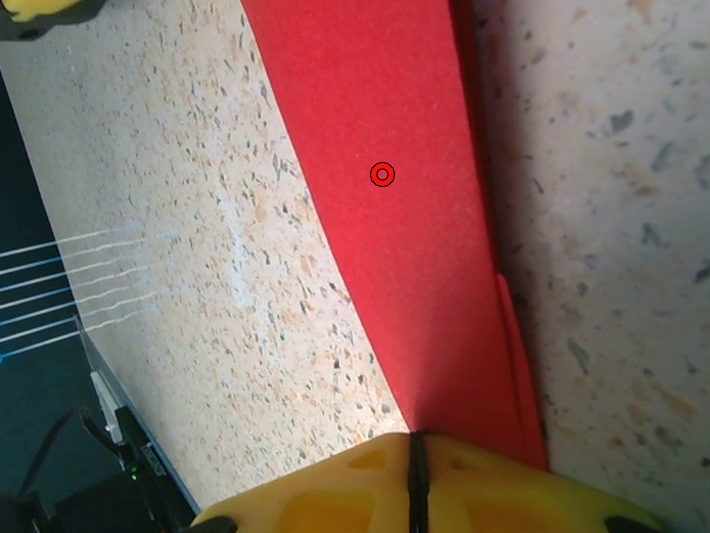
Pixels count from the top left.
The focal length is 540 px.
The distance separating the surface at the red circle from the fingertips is 2.0 in.
